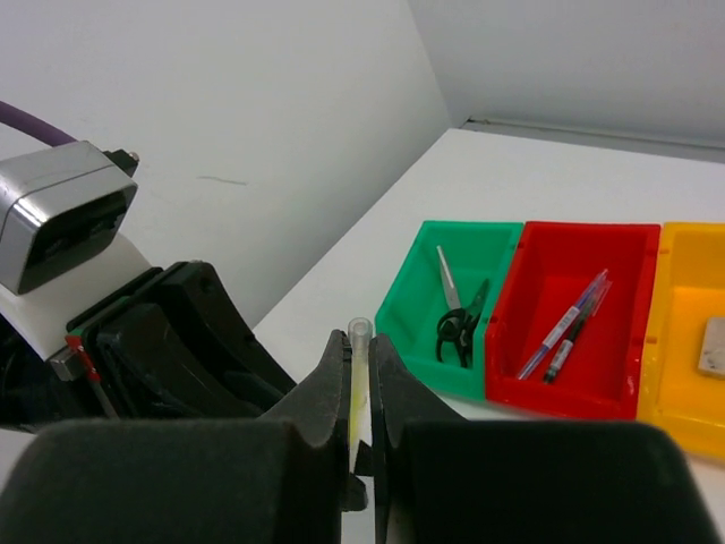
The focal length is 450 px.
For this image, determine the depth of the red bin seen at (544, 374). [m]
Approximately 0.407 m
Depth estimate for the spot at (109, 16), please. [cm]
Approximately 49.6 cm
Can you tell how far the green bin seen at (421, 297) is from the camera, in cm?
Approximately 50.4 cm
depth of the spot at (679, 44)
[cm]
Approximately 49.1 cm
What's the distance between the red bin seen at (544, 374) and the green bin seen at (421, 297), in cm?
Approximately 15.5 cm
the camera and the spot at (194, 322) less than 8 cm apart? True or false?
False
